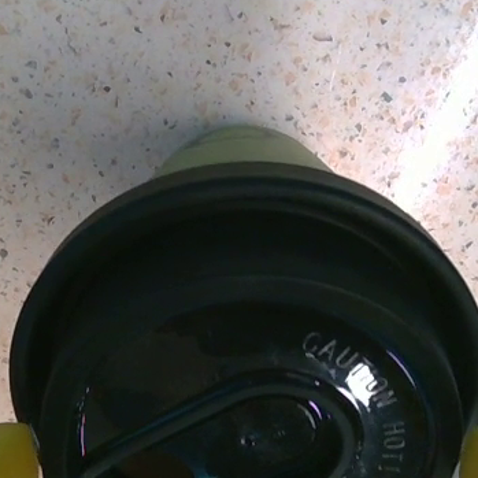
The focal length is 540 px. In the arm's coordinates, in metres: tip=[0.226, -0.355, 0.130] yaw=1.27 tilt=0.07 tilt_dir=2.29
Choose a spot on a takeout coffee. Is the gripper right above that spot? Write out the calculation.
Takeout coffee: at (254, 407)
Where the gripper would land: (246, 451)
Error right in the picture ≈ 0.001 m
Error up in the picture ≈ 0.011 m
Picture right, in the arm's axes = (cos(yaw), sin(yaw)) = (cos(1.27), sin(1.27)) = (0.296, 0.955)
Picture up, in the arm's axes = (-sin(yaw), cos(yaw)) = (-0.955, 0.296)
Move = error right * picture right + error up * picture up = 0.001 * (0.296, 0.955) + 0.011 * (-0.955, 0.296) = (-0.010, 0.004) m
Target = tip + move = (0.226, -0.355) + (-0.010, 0.004) = (0.216, -0.351) m
Distance to move = sqrt((-0.010)^2 + 0.004^2) = 0.011 m
Lined up (within 0.02 m)? 0.011 < 0.02, so yes
